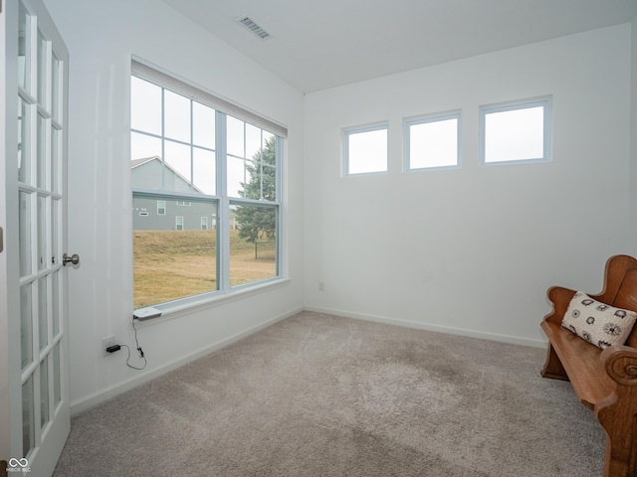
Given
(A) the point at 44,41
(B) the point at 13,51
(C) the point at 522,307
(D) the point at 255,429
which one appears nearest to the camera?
(B) the point at 13,51

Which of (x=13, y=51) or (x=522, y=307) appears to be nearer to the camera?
(x=13, y=51)

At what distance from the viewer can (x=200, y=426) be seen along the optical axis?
1783 mm

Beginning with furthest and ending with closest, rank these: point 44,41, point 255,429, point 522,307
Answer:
point 522,307, point 255,429, point 44,41

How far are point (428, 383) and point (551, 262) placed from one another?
5.76 feet

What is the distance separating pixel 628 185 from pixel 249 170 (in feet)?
11.5

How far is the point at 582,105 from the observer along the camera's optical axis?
9.21 ft

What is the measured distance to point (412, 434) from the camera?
1.73 meters

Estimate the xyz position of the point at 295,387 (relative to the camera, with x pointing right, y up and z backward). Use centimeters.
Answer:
(-17, -106, -223)

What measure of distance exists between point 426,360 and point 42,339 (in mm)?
2607

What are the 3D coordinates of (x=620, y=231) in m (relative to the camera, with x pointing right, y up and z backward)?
(2.63, 0.07, -2.72)

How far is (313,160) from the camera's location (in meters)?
4.14

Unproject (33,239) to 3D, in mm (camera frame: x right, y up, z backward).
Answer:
(-1210, -6, -1327)

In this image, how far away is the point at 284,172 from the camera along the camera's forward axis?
3.88 m

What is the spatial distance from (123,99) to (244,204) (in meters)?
1.43

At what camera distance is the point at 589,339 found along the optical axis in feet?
6.42

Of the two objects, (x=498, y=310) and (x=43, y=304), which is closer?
(x=43, y=304)

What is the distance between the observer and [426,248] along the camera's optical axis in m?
3.48

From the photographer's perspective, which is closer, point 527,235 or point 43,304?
point 43,304

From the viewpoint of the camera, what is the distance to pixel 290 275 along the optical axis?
3.97 metres

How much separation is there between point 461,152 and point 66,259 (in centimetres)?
343

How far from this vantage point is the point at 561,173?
9.49 ft

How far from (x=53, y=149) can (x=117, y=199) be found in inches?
25.0
